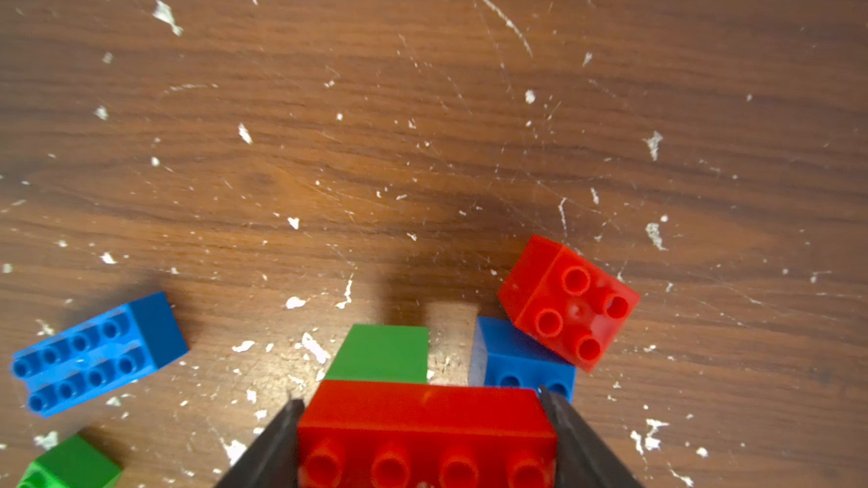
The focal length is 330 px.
> In the camera view, does sliding the green square brick @ 384,352 toward the small blue brick @ 117,348 mean moving it left or right?
left
> Camera's-eye view: which sideways move, left or right, would carry the gripper clear of the small blue brick @ 117,348?
right
